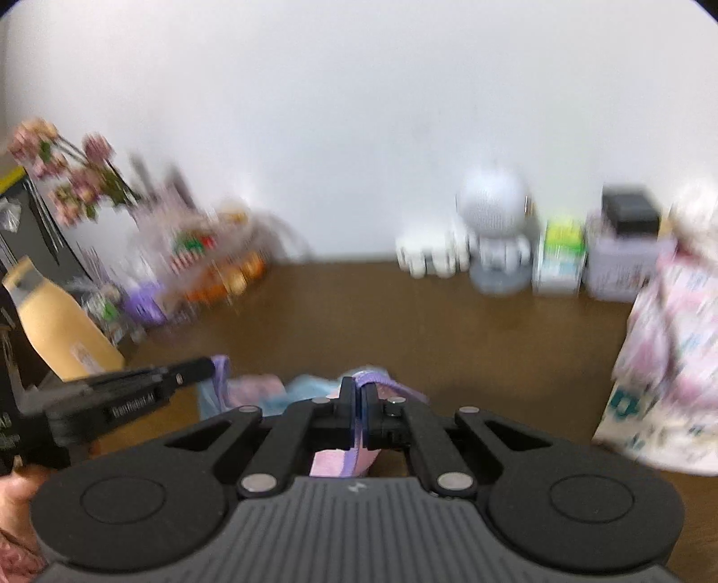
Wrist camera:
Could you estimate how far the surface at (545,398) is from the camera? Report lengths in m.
0.238 m.
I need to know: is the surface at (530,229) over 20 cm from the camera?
Yes.
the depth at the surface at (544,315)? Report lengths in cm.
30.1 cm.
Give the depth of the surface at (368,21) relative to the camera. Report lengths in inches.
10.9 in.
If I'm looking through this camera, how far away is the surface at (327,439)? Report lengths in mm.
92 mm.
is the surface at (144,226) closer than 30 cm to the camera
No.
